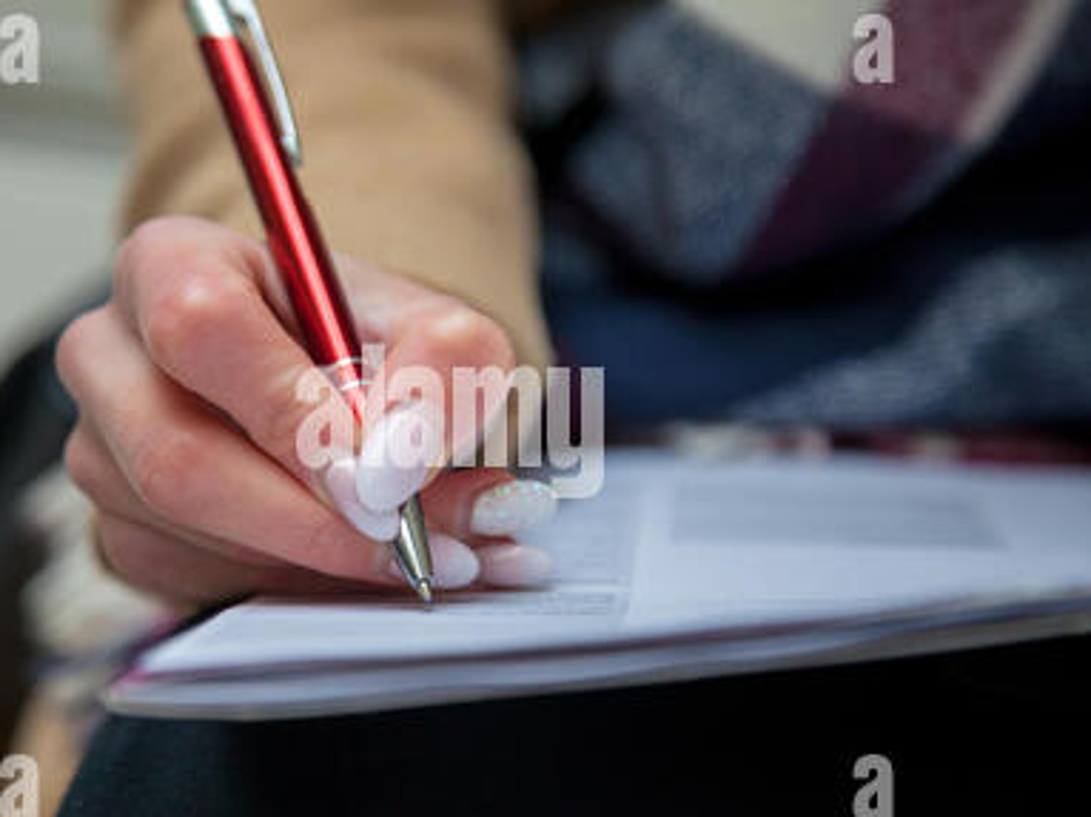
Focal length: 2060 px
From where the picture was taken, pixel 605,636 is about 28.3 centimetres away.
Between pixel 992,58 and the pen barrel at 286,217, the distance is 17.4 centimetres.
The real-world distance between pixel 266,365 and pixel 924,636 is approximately 10.4 centimetres.
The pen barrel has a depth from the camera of 33.1 centimetres.
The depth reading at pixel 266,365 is 30.8 centimetres.
